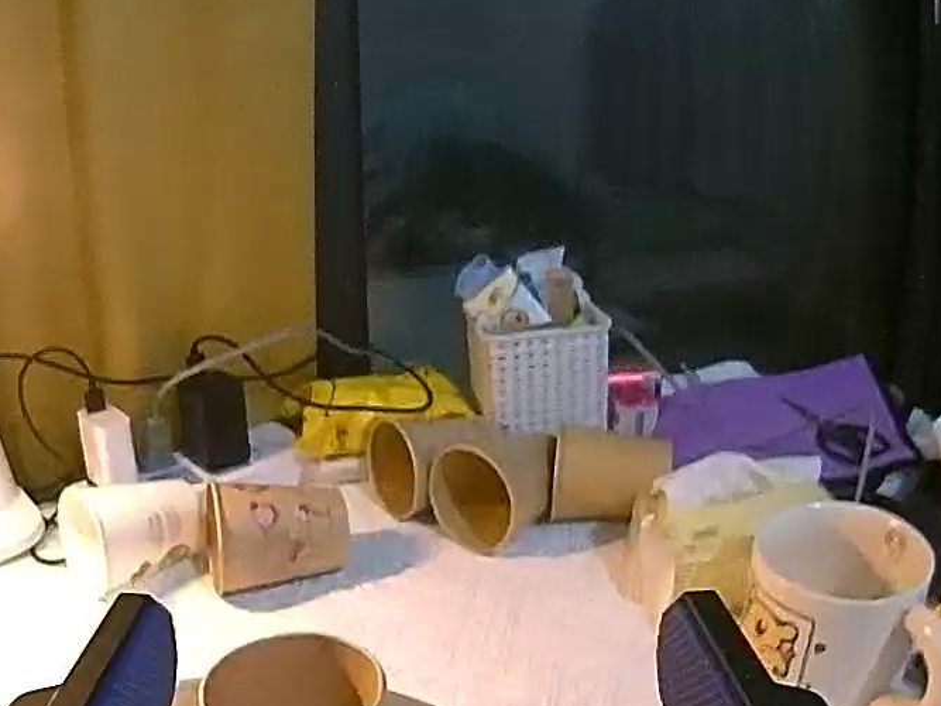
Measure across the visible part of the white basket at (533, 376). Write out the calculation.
True size ≈ 10.4 cm
Edges: (470, 373), (606, 366)
Apparent size = √((606 - 470)² + (373 - 366)²) = 136 px
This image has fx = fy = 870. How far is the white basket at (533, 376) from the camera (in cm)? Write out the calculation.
Distance from the camera = focal length · true size / apparent size = 870 · 10.4 / 136 = 66.5 cm
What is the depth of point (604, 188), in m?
0.941
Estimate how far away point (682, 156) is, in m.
0.984
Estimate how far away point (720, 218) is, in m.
1.048
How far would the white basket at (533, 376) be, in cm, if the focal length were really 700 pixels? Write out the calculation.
Distance from the camera = focal length · true size / apparent size = 700 · 10.4 / 136 = 53.5 cm
